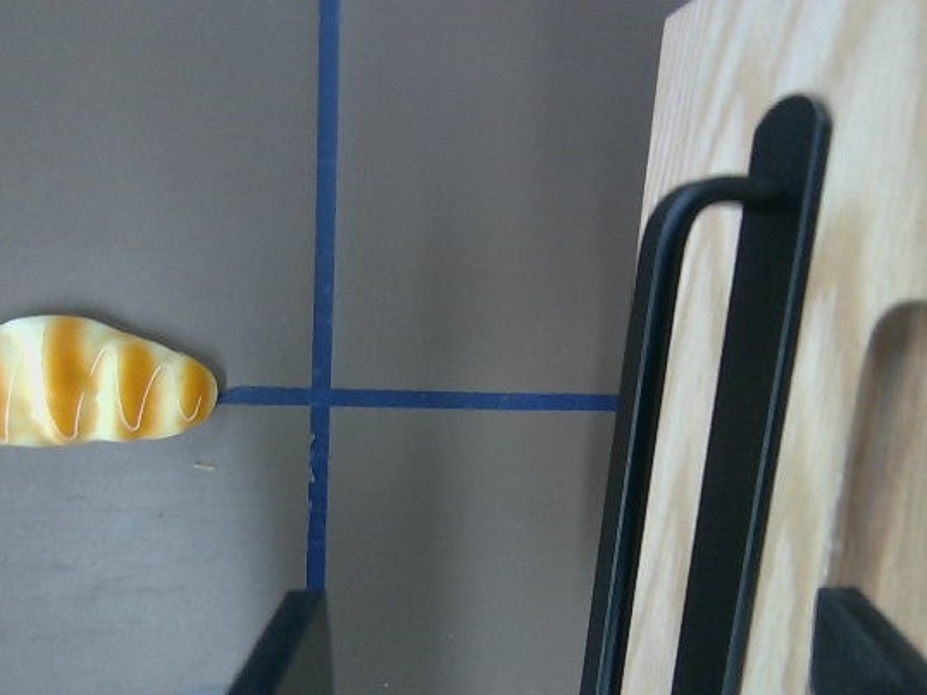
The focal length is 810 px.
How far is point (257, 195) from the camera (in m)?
0.360
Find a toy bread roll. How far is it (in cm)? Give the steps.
Location: (40, 380)
Edges: (81, 318), (81, 442)
Span in pixels = 442 - 318 = 124 px
True span ≈ 5.1 cm
Depth = focal length · true span / span in pixels = 810 · 5.1 / 124 = 33.3 cm
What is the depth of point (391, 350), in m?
0.387
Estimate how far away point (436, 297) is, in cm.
38.8
